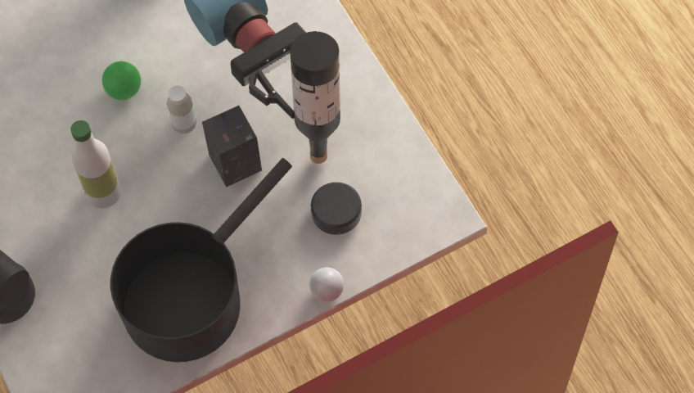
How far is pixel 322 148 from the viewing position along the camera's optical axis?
263.7 cm

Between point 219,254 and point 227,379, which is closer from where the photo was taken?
point 219,254

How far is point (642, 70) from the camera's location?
137.10 inches

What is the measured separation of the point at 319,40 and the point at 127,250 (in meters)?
0.458

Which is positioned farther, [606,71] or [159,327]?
[606,71]

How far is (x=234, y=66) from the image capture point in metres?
2.574

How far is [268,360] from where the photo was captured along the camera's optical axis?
3.205m

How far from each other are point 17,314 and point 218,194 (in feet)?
1.278

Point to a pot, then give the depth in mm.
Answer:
[183,283], 2595 mm

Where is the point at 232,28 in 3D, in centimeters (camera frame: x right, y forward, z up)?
(-19.0, 260.6, 27.9)

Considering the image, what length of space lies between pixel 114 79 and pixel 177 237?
322 millimetres

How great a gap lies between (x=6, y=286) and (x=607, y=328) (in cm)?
131.2

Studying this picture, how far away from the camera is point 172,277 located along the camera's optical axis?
2600mm

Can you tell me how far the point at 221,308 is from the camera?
2575mm

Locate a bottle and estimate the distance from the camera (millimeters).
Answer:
(94, 167), 2532 millimeters

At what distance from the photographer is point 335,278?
2542 millimetres

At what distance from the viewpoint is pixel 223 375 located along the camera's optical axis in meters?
3.193

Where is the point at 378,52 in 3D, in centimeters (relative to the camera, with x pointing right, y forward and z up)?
(7.1, 351.4, 32.2)

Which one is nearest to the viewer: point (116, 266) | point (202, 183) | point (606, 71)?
point (116, 266)
